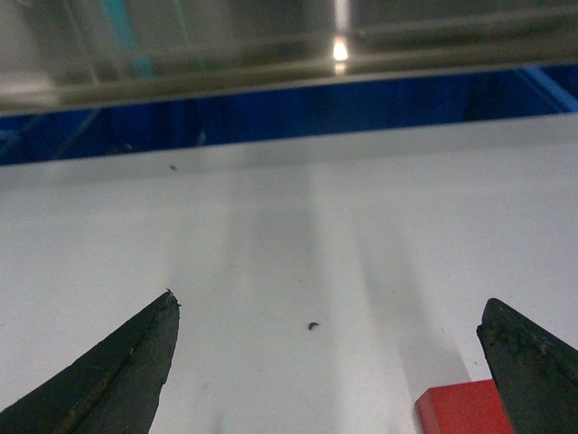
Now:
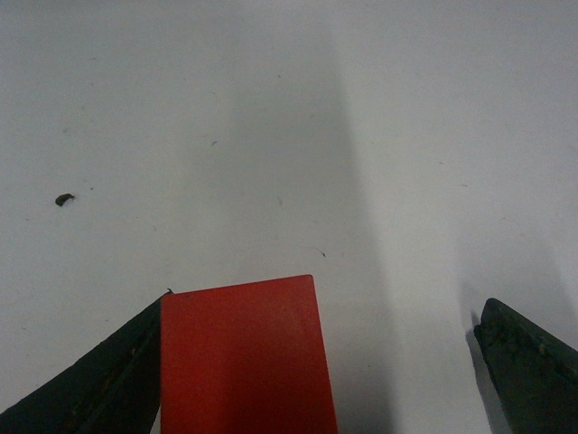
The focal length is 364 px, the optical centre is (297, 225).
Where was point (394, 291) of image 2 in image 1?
hidden
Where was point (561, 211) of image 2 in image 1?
out of view
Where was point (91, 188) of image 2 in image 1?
[326, 319]
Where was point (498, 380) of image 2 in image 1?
on the gripper
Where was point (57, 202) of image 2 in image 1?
[308, 327]
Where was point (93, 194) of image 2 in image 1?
[328, 323]
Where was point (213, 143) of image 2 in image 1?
[391, 290]
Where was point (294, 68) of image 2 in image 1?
[428, 241]
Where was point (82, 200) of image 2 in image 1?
[322, 326]
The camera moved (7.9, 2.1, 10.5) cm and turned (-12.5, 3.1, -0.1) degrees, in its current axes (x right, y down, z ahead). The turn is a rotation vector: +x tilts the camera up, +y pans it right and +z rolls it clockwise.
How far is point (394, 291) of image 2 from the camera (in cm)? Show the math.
In image 1: hidden, so can't triangulate
Depth ≈ 11.0 cm
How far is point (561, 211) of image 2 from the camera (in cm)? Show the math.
In image 1: out of view, so can't triangulate
Depth ≈ 12.0 cm
